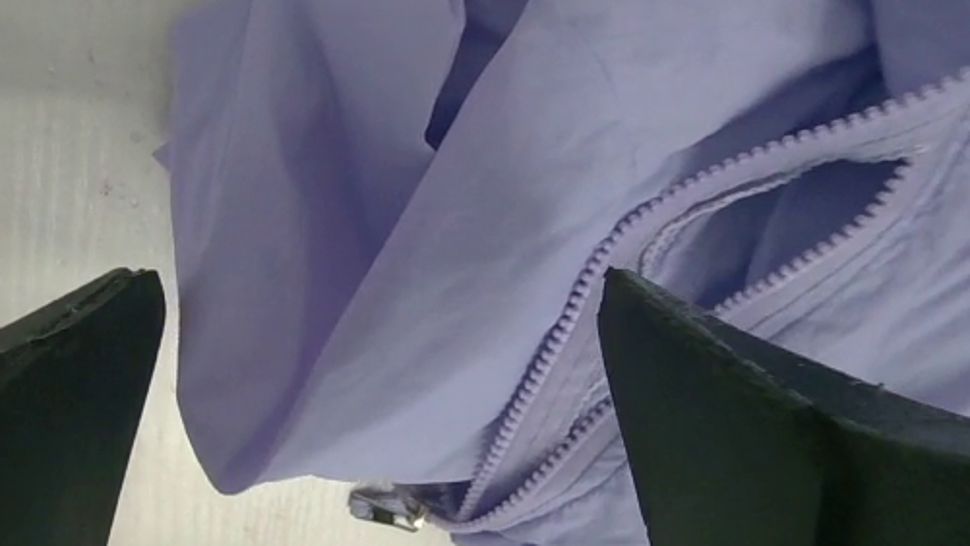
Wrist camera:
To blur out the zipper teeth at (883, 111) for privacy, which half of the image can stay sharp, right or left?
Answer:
left
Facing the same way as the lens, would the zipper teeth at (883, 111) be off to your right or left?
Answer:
right
